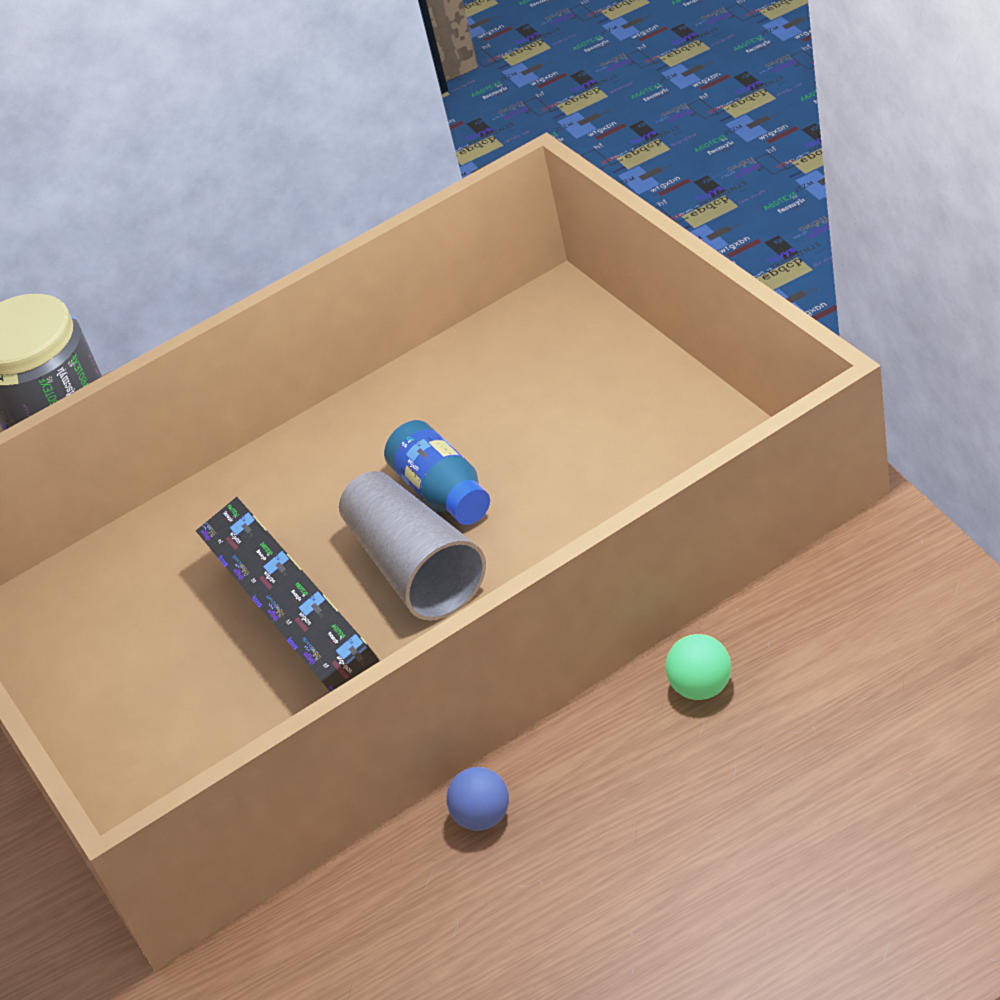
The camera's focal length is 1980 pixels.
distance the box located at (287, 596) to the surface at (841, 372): 0.41 m
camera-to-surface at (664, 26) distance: 3.03 m
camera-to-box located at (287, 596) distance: 1.37 m
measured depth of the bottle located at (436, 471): 1.44 m
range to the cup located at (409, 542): 1.36 m
